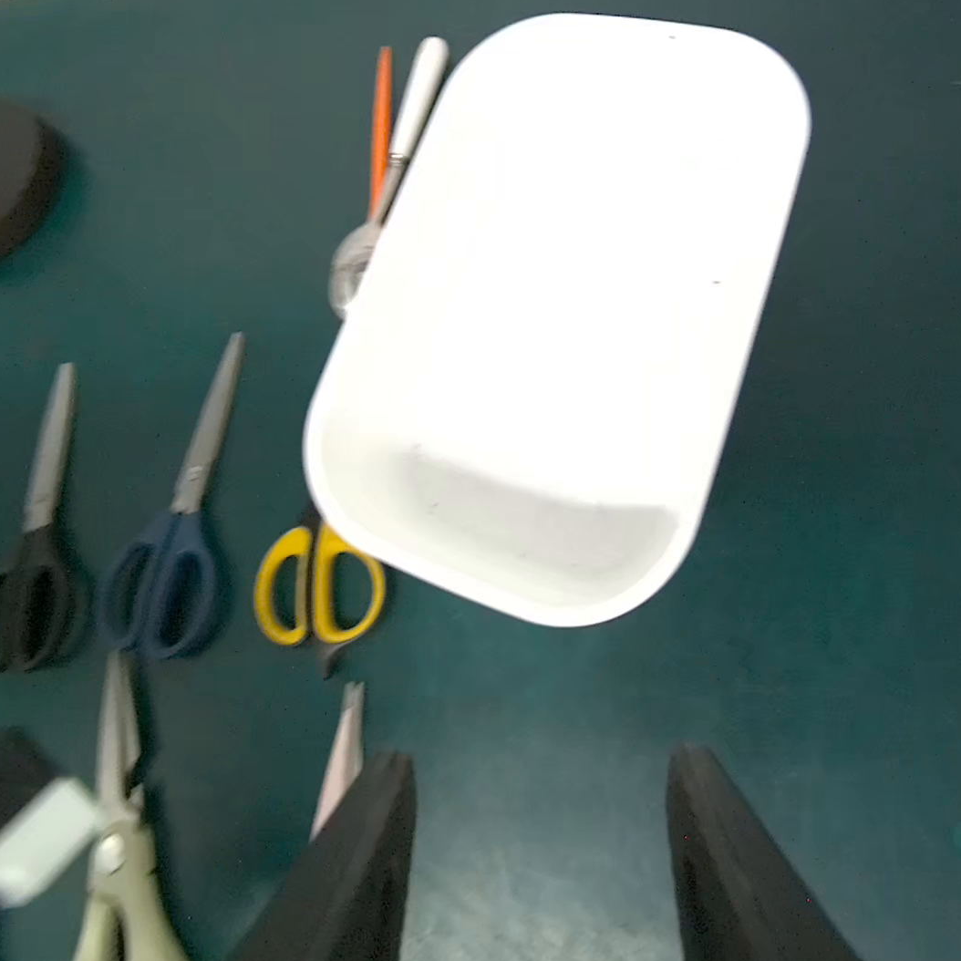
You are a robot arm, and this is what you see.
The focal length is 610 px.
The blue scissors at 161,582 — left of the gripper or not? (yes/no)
yes
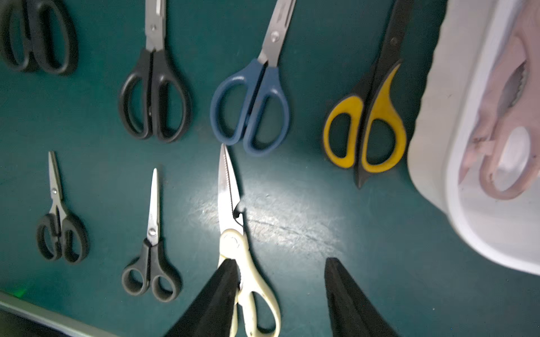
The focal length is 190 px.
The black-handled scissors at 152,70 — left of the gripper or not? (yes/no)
yes
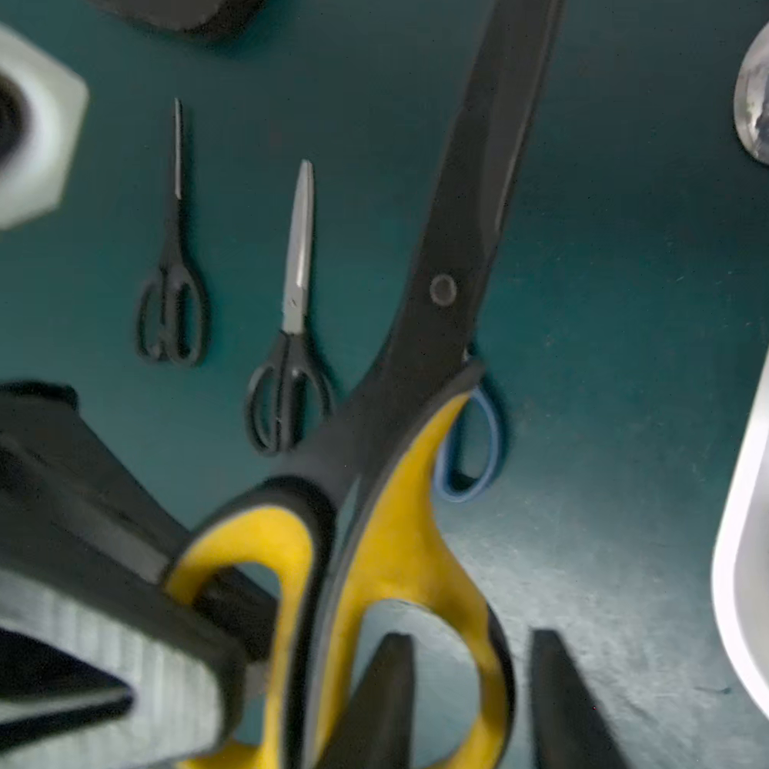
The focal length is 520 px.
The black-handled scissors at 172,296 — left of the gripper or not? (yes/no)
yes
